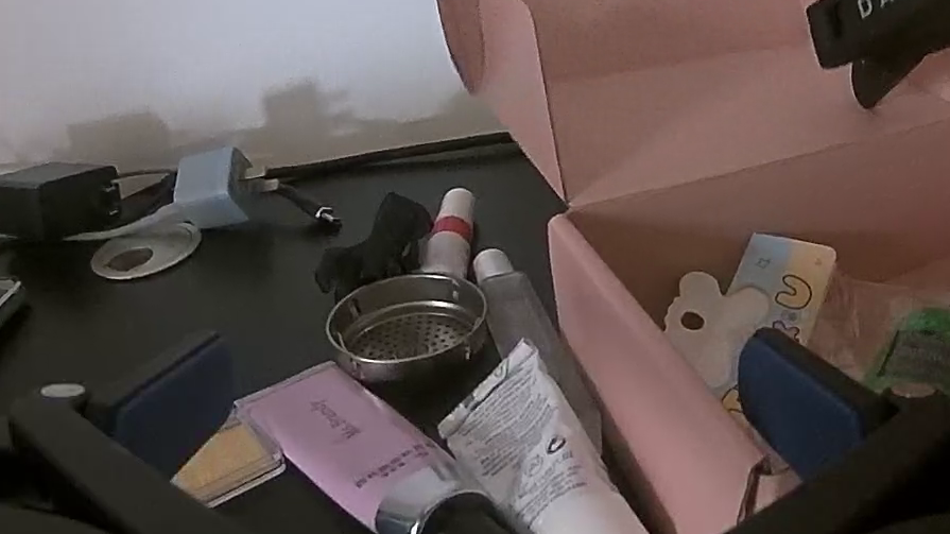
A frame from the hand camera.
Q: Is the small metal strainer under 100mm across?
[A] Yes
[B] No
A: A
Q: As the camera sees it, how much left or right, up or down, and forward or back does the small metal strainer at (416, 326) need to travel to get to the white tube at (516, 432)?
[A] 32mm left, 13mm down, 71mm back
[B] 32mm right, 13mm down, 71mm back
A: B
